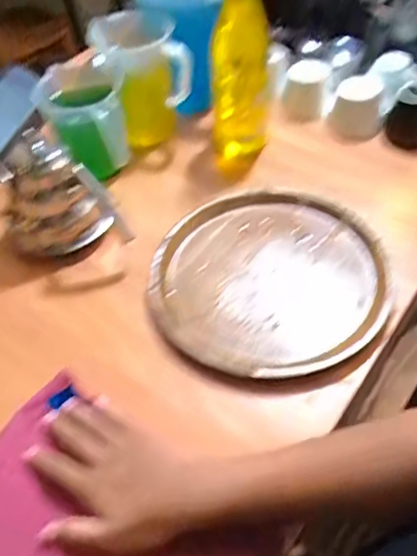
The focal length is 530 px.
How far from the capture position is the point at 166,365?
1.942ft

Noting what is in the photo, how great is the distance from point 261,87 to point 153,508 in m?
0.572

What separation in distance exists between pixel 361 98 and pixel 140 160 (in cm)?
36.5

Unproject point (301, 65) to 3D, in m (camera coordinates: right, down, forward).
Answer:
(0.150, -0.343, 0.847)

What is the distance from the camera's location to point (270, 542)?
44.5cm

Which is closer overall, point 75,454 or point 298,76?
point 75,454

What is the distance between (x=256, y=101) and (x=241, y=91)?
0.031m

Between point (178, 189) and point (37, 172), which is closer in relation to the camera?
point (37, 172)

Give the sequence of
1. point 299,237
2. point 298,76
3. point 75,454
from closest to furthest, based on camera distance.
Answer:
point 75,454, point 299,237, point 298,76

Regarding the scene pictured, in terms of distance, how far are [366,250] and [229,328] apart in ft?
0.723

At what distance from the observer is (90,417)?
0.549 metres

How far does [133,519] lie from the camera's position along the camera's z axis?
469mm

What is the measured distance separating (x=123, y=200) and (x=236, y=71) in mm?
240

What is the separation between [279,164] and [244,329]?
0.301m

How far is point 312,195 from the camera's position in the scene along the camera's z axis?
0.757 metres

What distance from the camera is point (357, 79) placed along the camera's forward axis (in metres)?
0.785

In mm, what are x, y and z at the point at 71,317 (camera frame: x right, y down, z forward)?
(-169, 48, 653)

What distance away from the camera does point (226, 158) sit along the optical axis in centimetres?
85.8

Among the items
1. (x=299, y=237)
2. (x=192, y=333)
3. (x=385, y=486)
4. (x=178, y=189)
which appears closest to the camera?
(x=385, y=486)

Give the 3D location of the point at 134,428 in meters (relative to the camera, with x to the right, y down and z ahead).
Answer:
(-0.075, 0.152, 0.533)

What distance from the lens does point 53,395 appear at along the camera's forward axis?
561mm

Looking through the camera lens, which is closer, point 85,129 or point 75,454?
point 75,454

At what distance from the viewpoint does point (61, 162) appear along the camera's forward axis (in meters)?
0.681
